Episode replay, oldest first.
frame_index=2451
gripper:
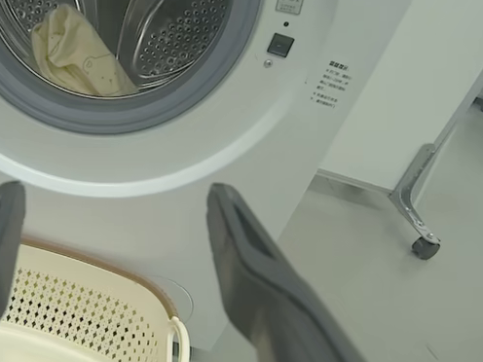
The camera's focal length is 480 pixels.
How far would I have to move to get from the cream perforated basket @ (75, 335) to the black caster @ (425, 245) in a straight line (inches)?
37.9 inches
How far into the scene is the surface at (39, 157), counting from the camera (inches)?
21.5 inches
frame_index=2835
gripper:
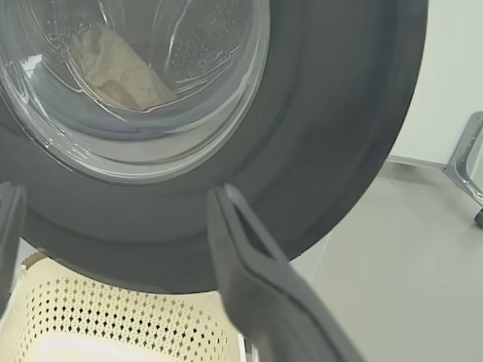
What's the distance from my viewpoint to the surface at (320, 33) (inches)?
12.8 inches
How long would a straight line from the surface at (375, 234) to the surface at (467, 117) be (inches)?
17.8 inches
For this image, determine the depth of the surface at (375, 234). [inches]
45.9 inches
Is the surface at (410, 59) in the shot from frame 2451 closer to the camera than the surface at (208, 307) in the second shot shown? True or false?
false
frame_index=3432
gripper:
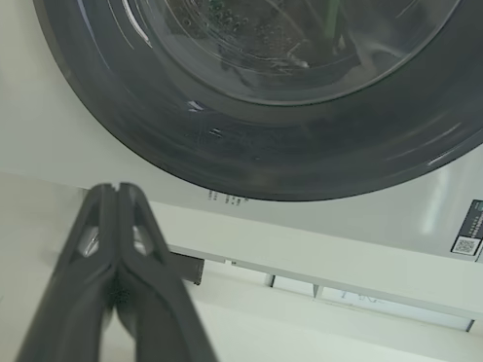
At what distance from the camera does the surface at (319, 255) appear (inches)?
55.8 inches
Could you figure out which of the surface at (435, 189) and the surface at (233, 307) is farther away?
the surface at (233, 307)
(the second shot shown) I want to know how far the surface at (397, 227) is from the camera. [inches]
48.0 inches
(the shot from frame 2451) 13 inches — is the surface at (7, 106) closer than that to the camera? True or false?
false
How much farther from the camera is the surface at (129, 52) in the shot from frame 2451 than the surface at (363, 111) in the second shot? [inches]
18.9 inches
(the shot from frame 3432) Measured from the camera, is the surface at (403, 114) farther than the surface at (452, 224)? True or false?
false
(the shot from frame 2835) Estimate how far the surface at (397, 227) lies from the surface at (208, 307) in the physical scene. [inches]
27.3 inches
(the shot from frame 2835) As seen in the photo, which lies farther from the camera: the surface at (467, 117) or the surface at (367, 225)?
the surface at (467, 117)
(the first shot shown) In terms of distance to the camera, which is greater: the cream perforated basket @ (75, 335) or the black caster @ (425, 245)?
the black caster
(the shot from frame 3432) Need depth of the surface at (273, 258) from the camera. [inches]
56.7 inches
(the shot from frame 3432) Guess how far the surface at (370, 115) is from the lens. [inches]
19.2 inches
